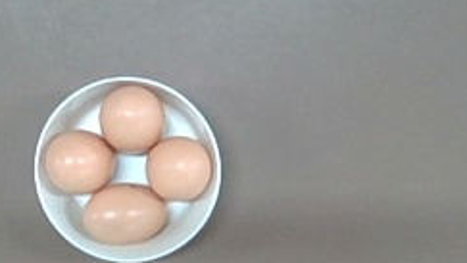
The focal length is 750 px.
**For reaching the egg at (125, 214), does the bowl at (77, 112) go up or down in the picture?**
down

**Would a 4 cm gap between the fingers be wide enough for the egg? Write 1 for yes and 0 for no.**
0

